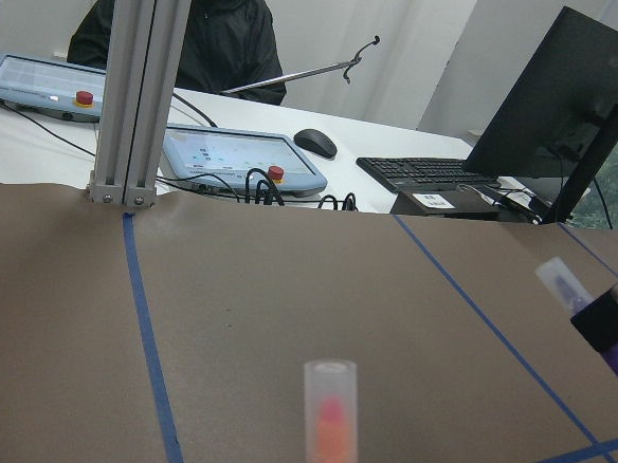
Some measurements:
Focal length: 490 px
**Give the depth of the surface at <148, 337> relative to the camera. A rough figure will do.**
40 cm.

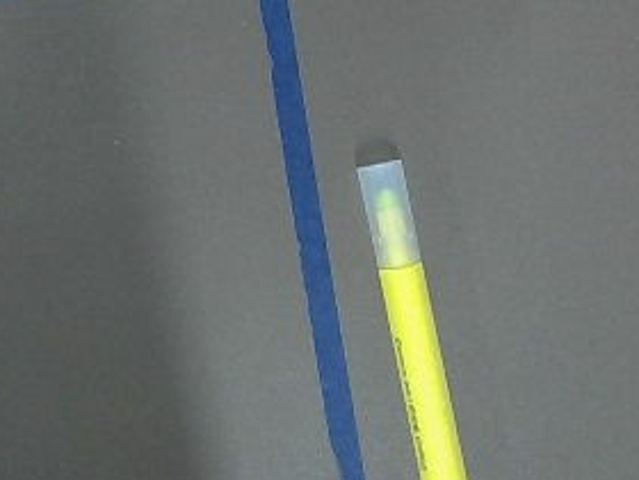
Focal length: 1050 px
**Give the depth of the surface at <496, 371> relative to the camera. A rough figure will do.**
38 cm.

